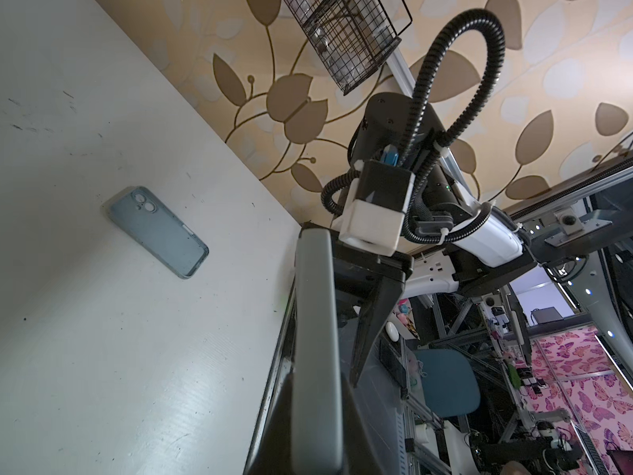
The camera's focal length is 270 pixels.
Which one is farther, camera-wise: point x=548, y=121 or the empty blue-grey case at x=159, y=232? Point x=548, y=121, I'd say.
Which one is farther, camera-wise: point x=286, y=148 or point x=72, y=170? Point x=286, y=148, I'd say.
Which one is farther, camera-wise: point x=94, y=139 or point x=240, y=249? Point x=240, y=249, I'd say.
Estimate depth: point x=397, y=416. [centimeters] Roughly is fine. 75cm from the camera.
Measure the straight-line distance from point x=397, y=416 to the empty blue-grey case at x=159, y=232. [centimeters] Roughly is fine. That's roughly 76cm.
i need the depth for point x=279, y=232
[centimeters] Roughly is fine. Maybe 68cm.
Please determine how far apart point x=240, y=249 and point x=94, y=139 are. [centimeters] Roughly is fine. ~29cm
